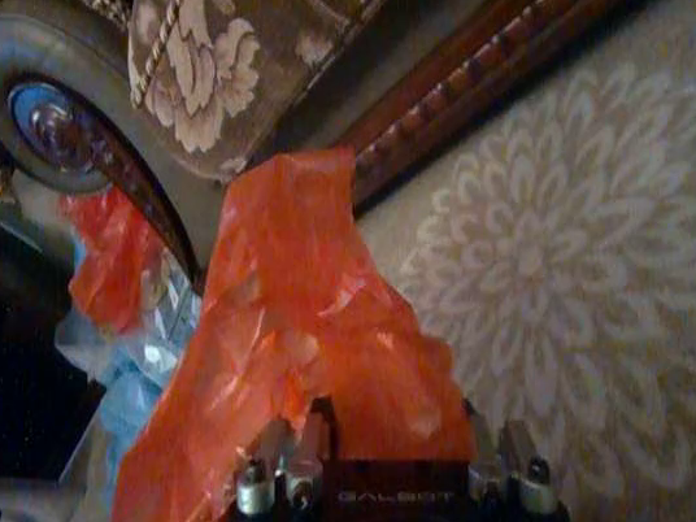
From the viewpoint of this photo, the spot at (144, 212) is 79.3 centimetres away.
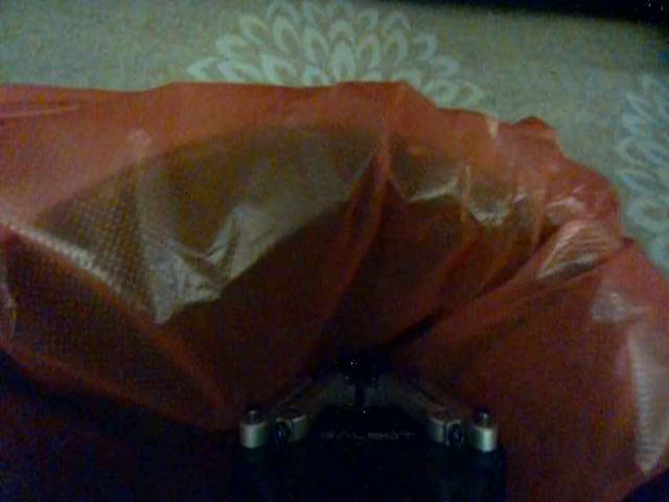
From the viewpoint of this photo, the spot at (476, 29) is 55.6 centimetres away.
